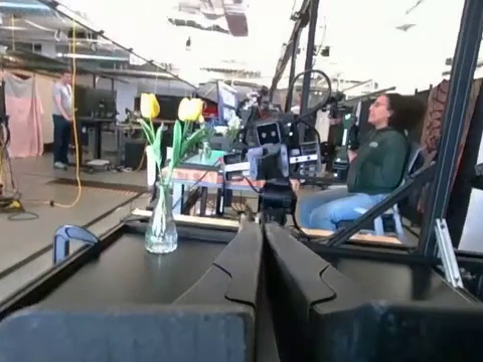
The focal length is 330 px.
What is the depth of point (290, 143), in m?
0.615
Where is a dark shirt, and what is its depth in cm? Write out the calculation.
Location: (376, 170)
Endpoints: (371, 194), (384, 129)
Size in the image = sqrt((384 - 371)**2 + (194 - 129)**2) = 66 px
Real size ~ 41.8 cm
Distance = focal length * real size / size in the image = 330 * 41.8 / 66 = 209.0 cm
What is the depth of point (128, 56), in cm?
514.3
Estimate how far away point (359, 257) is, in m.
0.744
